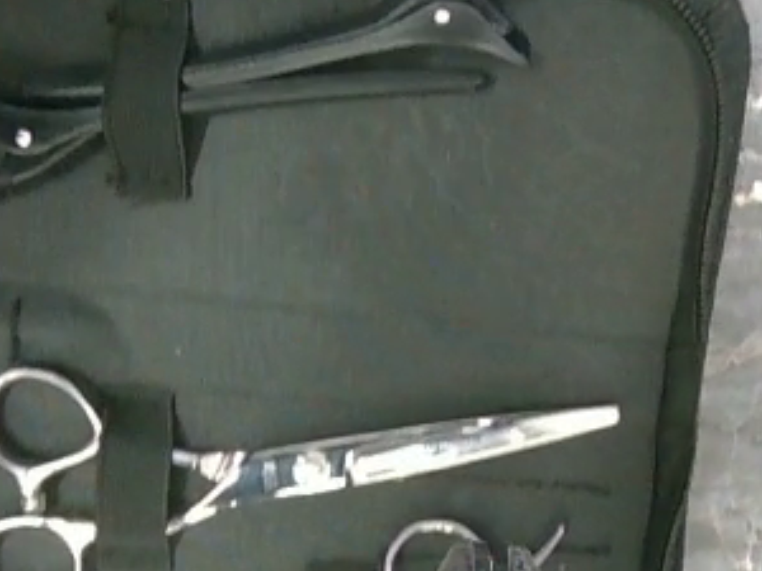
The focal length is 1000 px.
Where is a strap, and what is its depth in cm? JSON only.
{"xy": [146, 21], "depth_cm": 22.1}
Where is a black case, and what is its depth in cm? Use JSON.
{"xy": [384, 262], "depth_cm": 23.4}
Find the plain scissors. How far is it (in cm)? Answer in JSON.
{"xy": [311, 468], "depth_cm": 23.8}
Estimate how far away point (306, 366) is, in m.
0.236
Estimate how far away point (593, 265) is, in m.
0.238
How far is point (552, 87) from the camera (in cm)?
23.2
